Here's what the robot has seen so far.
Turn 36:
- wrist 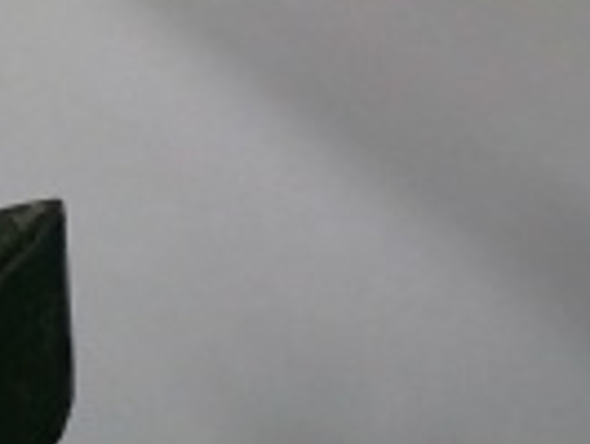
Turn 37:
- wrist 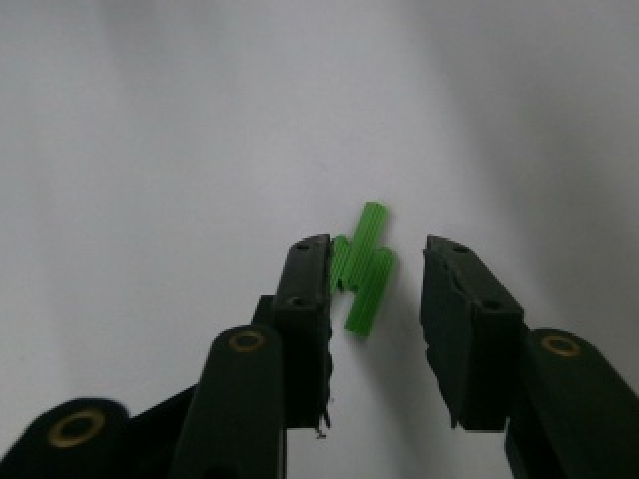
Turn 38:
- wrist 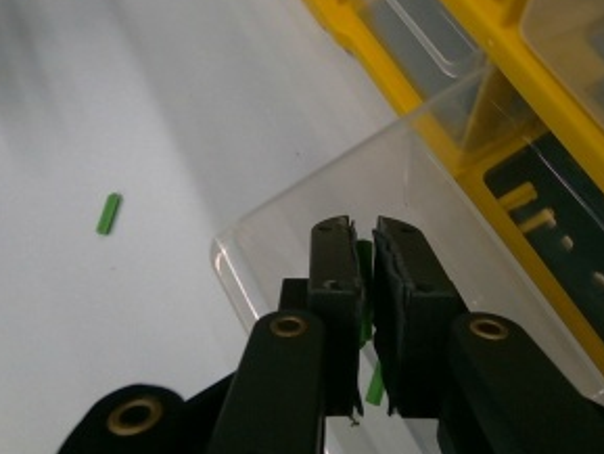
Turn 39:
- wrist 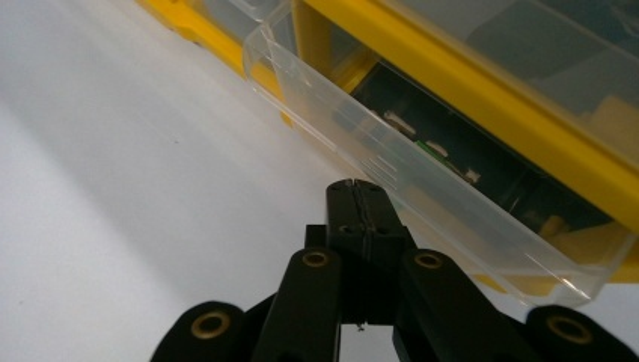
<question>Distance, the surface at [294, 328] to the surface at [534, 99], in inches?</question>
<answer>As the crow flies, the surface at [294, 328] to the surface at [534, 99] is 2.8 inches.</answer>
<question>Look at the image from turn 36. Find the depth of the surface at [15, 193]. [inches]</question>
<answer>The depth at the surface at [15, 193] is 7.8 inches.</answer>
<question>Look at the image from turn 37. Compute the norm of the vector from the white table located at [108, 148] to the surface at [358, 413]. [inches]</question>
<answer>The real-world distance between the white table located at [108, 148] and the surface at [358, 413] is approximately 4.6 inches.</answer>
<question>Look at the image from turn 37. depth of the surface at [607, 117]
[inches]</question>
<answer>The estimated depth of the surface at [607, 117] from the camera is 4.9 inches.</answer>
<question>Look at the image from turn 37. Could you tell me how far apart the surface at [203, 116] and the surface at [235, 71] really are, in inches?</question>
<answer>The 3D distance between the surface at [203, 116] and the surface at [235, 71] comes to 0.7 inches.</answer>
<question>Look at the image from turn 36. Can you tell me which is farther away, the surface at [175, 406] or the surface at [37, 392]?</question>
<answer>Comparing the surface at [175, 406] with the surface at [37, 392], the object at greater depth is the surface at [175, 406].</answer>
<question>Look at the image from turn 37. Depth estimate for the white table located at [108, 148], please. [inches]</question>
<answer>The picture puts the white table located at [108, 148] at a depth of 5.9 inches.</answer>
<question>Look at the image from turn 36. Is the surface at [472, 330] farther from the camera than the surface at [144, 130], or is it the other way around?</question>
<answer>Of the pair the surface at [472, 330] and the surface at [144, 130], the one farther out is the surface at [144, 130].</answer>
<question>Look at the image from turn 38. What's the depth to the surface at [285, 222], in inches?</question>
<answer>Seen from the camera, the surface at [285, 222] lies at a depth of 9.9 inches.</answer>
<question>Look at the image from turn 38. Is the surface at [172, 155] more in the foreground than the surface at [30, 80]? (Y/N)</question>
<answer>Y</answer>
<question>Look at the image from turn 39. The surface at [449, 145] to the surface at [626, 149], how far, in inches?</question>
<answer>Between the surface at [449, 145] and the surface at [626, 149], the distance is 4.3 inches.</answer>
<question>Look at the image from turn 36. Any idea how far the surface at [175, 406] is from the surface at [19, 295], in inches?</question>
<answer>Measured in 3D, the distance from the surface at [175, 406] to the surface at [19, 295] is 3.5 inches.</answer>
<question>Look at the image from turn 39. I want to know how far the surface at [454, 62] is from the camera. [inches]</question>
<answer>Seen from the camera, the surface at [454, 62] lies at a depth of 3.2 inches.</answer>
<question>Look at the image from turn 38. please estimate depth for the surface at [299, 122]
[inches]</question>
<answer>In camera coordinates, the surface at [299, 122] has a depth of 10.7 inches.</answer>
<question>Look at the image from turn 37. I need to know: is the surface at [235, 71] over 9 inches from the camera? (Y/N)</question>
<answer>N</answer>
